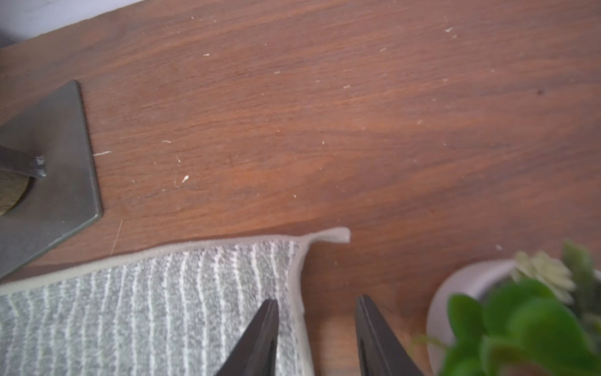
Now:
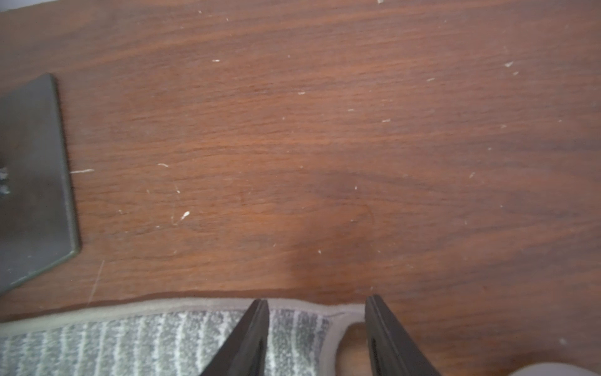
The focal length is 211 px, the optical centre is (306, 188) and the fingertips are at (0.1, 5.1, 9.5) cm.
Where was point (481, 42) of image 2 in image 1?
[425, 14]
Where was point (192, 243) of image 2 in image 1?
[191, 200]
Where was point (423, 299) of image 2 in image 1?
[381, 225]
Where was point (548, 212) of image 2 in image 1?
[484, 145]
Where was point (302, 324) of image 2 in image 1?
[278, 248]
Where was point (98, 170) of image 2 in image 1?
[115, 151]
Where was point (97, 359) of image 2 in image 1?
[119, 293]
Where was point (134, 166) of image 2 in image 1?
[143, 145]
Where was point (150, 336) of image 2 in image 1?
[160, 270]
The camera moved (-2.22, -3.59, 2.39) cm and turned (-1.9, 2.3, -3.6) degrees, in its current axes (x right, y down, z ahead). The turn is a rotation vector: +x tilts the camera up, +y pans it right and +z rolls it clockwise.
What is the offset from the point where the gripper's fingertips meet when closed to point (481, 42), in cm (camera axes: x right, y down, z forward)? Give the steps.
In image 1: (425, 14)
Lens distortion: small
With the camera's turn undone = (425, 14) rotated by (1.9, -2.3, 3.6) degrees = (428, 14)
Parallax in x = 428 - 481 = -53 px
Pixels from centre = 428 - 306 = 122 px
Depth = (focal length * move right - pixels from centre * move ahead) / parallax = (211 * (-2.22) - 122 * 2.39) / (-53) = (-468.42 - 291.58) / (-53) = -760 / (-53) = 14.3 cm
Right of the camera ~ 11.8 cm
Down from the camera ~ -9.3 cm
From the fingertips = (right, down, depth) - fingertips = (11.8, -9.3, 14.3) - (0.1, 5.1, 9.5) = (11.7, -14.4, 4.8) cm
Would closing now pinch that exact spot? no
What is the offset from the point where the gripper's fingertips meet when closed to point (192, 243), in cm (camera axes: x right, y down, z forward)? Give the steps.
In image 1: (191, 200)
Lens distortion: small
With the camera's turn undone = (191, 200) rotated by (1.9, -2.3, 3.6) degrees = (180, 186)
Parallax in y = 186 - 243 = -57 px
Pixels from centre = 186 - 188 = -2 px
Depth = (focal length * move down - pixels from centre * move ahead) / parallax = (211 * (-3.59) - (-2) * 2.39) / (-57) = (-757.49 - (-4.78)) / (-57) = -752.71 / (-57) = 13.2 cm
Right of the camera ~ -7.2 cm
Down from the camera ~ 3.2 cm
From the fingertips = (right, down, depth) - fingertips = (-7.2, 3.2, 13.2) - (0.1, 5.1, 9.5) = (-7.3, -1.9, 3.7) cm
Would closing now pinch that exact spot? no
